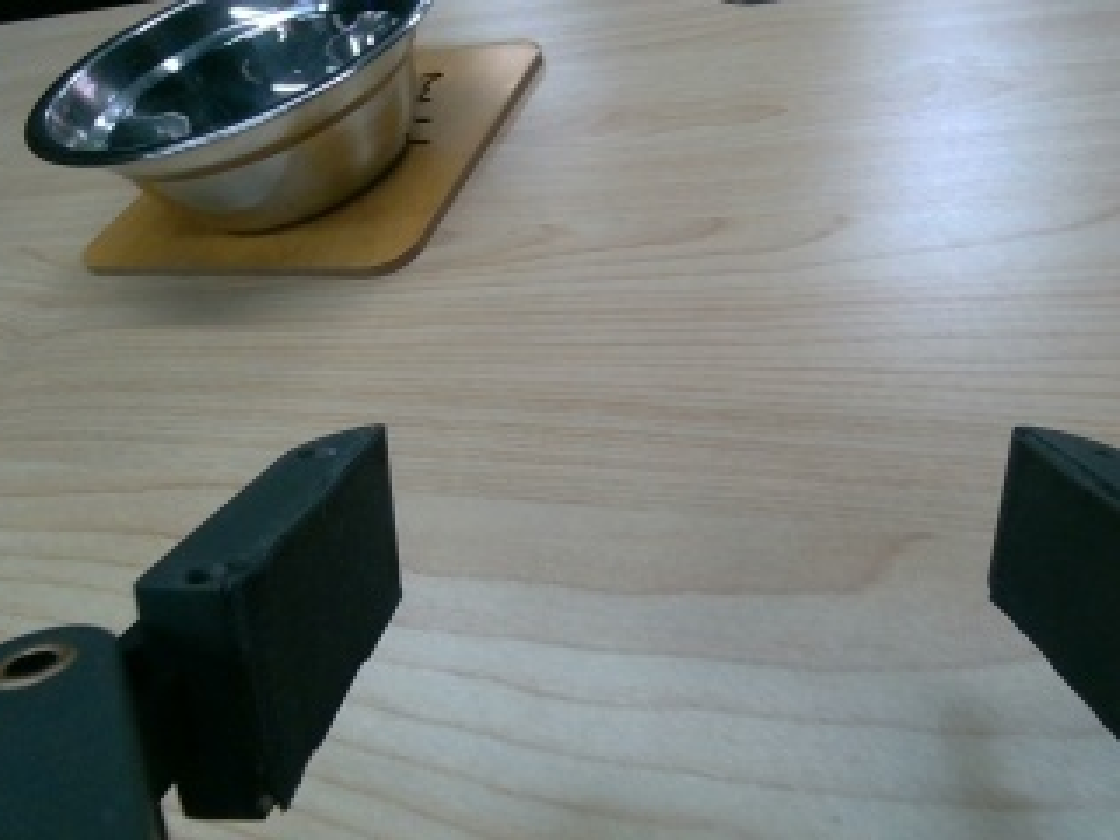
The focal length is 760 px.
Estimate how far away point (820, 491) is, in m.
0.15
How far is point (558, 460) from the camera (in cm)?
17.0
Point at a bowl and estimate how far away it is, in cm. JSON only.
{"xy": [229, 61], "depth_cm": 28.6}
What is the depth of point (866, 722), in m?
0.12
